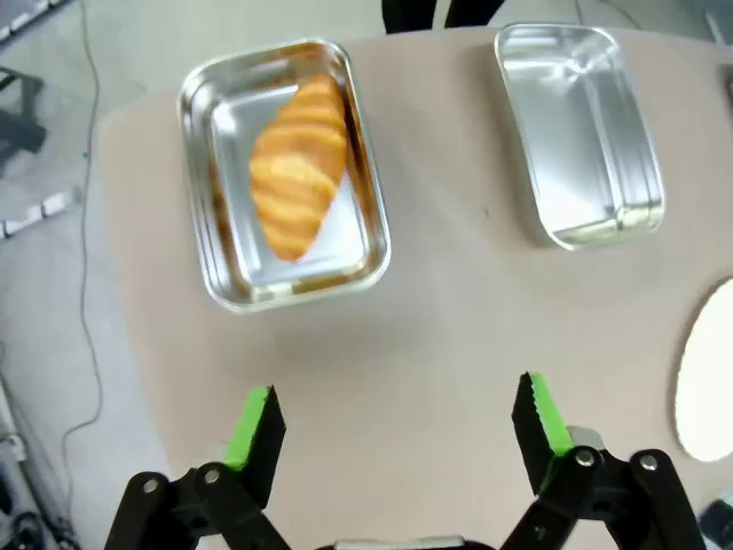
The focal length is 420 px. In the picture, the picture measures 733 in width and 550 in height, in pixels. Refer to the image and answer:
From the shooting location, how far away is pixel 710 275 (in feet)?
1.129

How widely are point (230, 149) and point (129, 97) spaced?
3.863 feet

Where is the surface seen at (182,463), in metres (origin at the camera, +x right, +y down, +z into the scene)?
(-0.166, 0.164, 0.324)

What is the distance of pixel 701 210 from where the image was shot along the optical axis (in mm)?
340

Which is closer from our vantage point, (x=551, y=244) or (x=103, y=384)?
(x=551, y=244)

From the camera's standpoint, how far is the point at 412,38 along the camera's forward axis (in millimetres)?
317

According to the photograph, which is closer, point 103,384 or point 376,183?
point 376,183

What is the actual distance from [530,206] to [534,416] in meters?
0.244

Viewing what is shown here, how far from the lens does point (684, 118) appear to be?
0.333 metres

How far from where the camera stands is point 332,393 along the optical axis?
12.94 inches

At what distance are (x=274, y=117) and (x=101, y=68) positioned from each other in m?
1.331

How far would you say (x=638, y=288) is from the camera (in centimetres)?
33.9

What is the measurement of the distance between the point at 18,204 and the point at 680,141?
1.801 meters

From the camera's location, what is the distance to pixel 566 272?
334 mm

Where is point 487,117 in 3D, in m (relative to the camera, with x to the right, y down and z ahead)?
(0.102, -0.138, 0.323)

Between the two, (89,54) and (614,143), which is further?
(89,54)

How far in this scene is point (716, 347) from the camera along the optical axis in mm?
339
